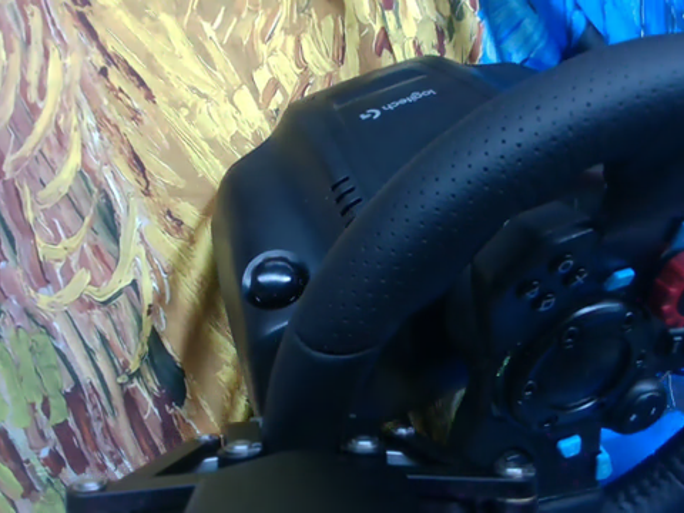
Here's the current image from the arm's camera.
> What is the depth value of the surface at x=419, y=264?
about 8.0 inches
> Find the real distance, not the image one, between the steering wheel @ x=525, y=157 and the surface at x=506, y=421.
about 6.0 inches
> Depth of the steering wheel @ x=525, y=157 from the viewer?
about 7.6 inches
> Please compute the straight-line distance between the surface at x=3, y=418 and the surface at x=503, y=244.
about 12.9 inches
> Not the pixel distance, the real one: how far is the surface at x=96, y=151 from the surface at x=56, y=193?
about 1.6 inches
